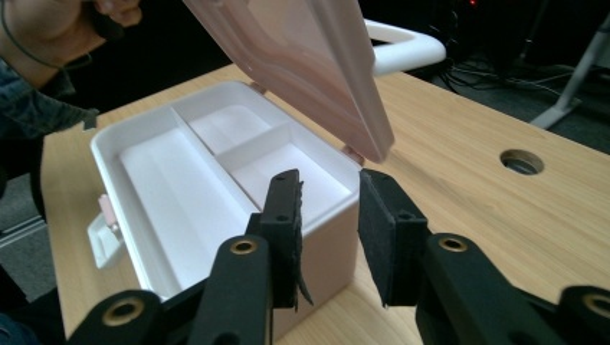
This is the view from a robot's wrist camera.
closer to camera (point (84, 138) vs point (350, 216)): Point (350, 216).
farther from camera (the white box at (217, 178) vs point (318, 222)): The white box at (217, 178).
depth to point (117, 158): 29.5 centimeters.
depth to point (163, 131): 31.8 centimeters.
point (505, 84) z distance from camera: 175.4 centimeters.
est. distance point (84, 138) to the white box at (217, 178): 39.7 centimeters.
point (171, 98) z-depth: 59.4 centimeters.
